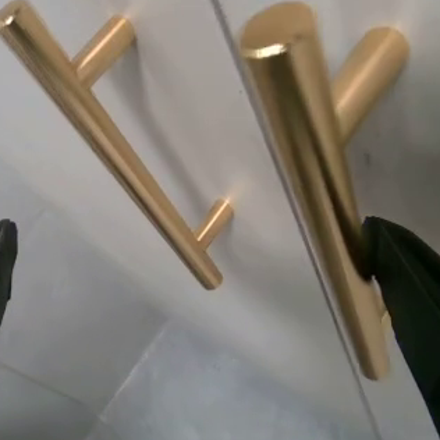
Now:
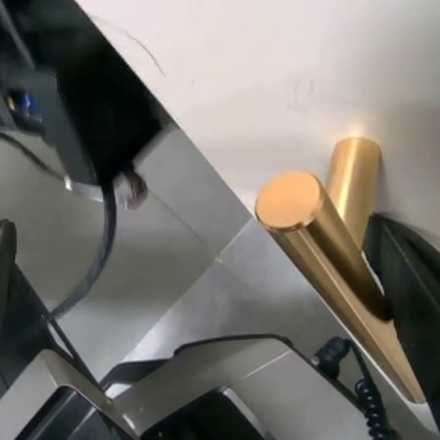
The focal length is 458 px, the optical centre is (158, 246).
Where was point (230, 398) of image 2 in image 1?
out of view
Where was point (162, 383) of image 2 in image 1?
out of view
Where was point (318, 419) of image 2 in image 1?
out of view
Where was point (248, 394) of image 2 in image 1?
out of view
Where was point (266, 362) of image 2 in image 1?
out of view
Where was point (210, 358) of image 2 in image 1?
out of view
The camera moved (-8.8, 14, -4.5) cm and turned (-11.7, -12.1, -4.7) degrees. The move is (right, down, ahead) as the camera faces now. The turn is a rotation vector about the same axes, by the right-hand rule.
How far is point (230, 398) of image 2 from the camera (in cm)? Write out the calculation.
Match in image 1: out of view, so can't triangulate
Depth by eye ≈ 72.0 cm
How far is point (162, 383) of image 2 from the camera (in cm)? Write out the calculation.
Match in image 1: out of view, so can't triangulate
Depth by eye ≈ 75.9 cm
